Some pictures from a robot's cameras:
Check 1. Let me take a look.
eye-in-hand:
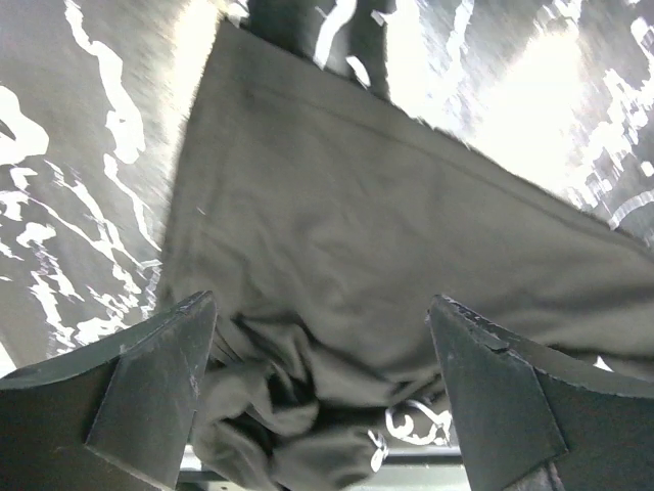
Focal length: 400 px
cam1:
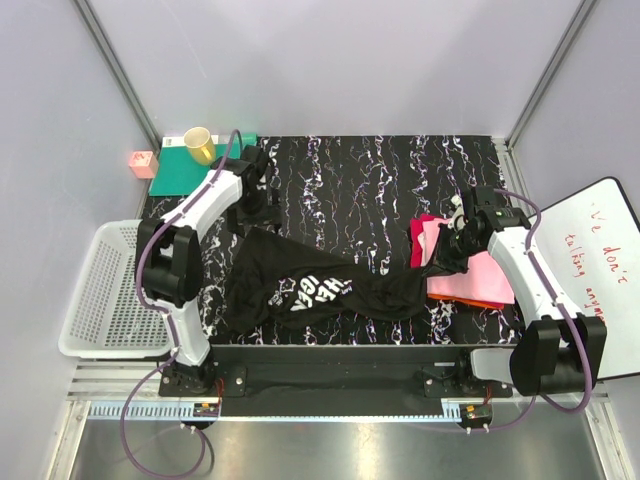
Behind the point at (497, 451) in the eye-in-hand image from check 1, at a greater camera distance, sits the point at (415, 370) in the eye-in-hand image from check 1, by 14.1 centimetres.
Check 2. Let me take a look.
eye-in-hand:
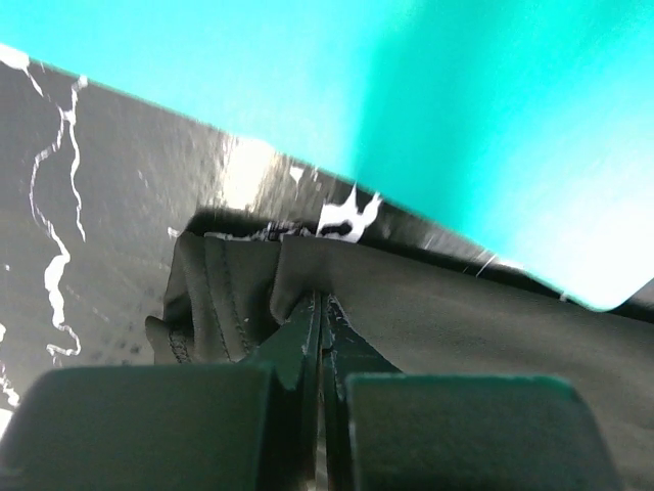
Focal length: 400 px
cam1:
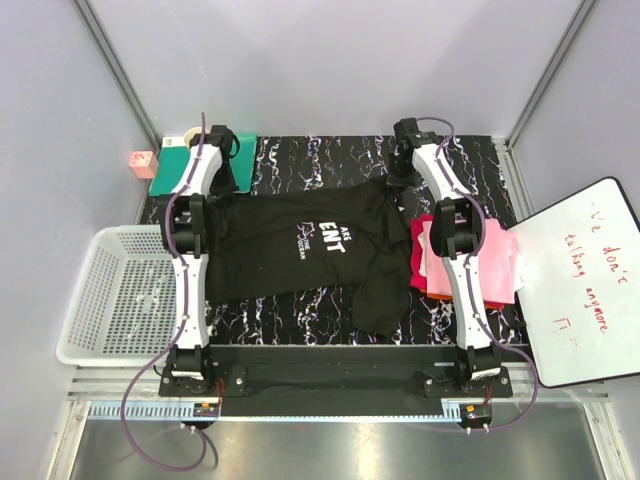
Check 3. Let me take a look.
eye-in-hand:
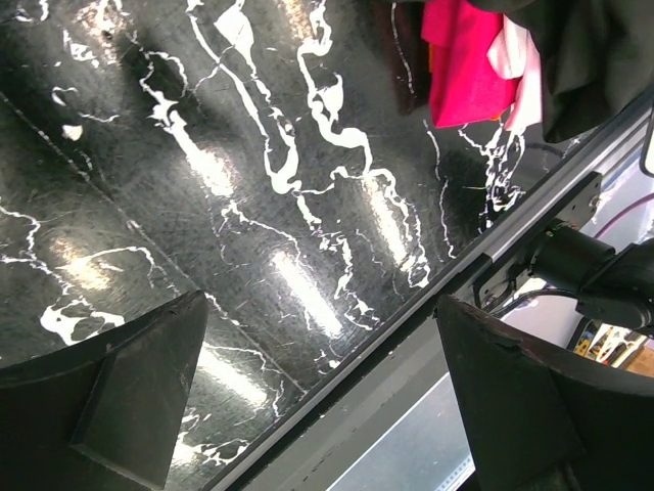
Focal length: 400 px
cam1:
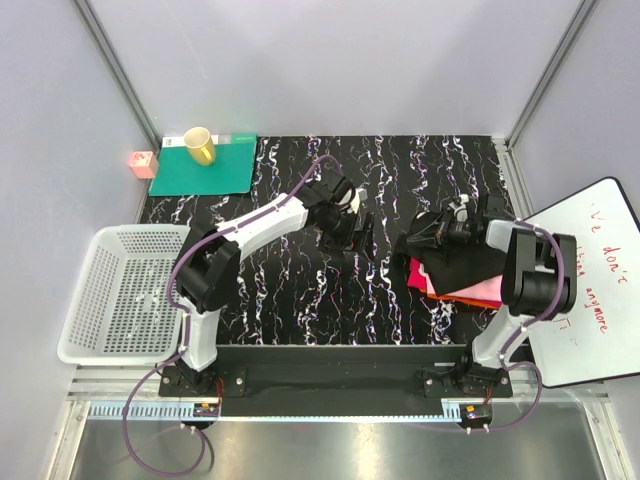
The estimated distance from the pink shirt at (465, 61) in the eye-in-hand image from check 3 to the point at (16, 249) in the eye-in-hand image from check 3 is 23.4 centimetres.
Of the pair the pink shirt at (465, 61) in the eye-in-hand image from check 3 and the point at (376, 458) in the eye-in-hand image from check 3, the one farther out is the point at (376, 458) in the eye-in-hand image from check 3.
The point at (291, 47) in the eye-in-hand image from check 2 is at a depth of 9.6 centimetres.
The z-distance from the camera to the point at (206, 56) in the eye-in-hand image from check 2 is 10.0 centimetres.
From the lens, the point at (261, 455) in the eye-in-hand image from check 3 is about 34.0 centimetres away.
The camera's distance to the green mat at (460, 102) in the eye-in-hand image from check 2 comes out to 9.4 centimetres.
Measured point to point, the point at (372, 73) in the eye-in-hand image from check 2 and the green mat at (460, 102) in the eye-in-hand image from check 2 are 2.2 centimetres apart.
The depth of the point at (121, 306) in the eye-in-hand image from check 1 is 25.7 centimetres.
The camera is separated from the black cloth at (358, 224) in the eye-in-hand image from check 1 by 22.8 centimetres.
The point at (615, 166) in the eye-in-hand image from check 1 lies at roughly 21.2 centimetres from the camera.
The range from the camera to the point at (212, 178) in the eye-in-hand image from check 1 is 20.7 centimetres.
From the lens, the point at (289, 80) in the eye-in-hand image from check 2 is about 10.0 centimetres away.
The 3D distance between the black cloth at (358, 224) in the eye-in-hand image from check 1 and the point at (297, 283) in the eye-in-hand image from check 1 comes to 5.4 centimetres.
